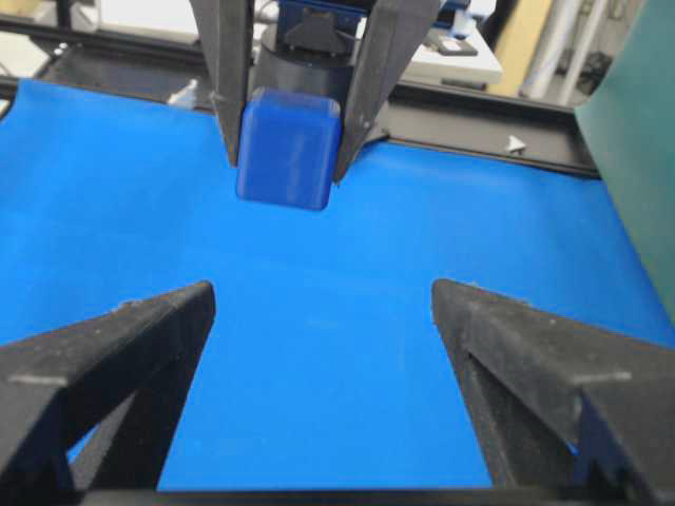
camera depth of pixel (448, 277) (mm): 628
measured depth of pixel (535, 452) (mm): 118
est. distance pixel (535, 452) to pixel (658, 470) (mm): 42
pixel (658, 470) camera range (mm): 77
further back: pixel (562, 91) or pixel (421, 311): pixel (562, 91)
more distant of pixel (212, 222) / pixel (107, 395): pixel (212, 222)
